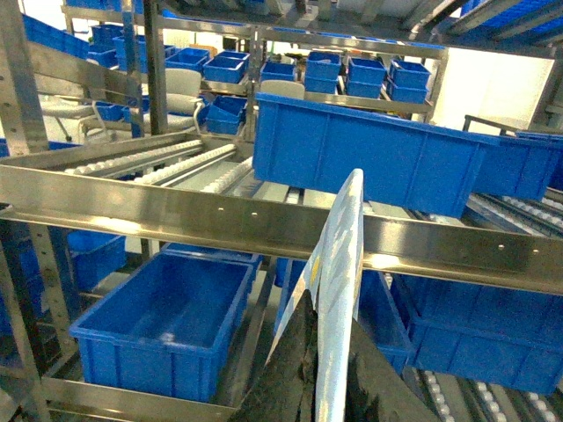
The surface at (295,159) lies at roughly 70.5 centimeters from the camera.
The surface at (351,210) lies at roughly 10.6 centimeters from the camera.
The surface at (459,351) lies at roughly 100.4 centimeters from the camera.
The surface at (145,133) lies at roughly 142.3 centimeters from the camera.
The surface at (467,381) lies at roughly 106.6 centimeters from the camera.
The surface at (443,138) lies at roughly 65.2 centimeters from the camera.
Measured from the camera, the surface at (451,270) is 61.1 centimeters away.
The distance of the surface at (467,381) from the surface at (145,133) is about 144.9 centimeters.
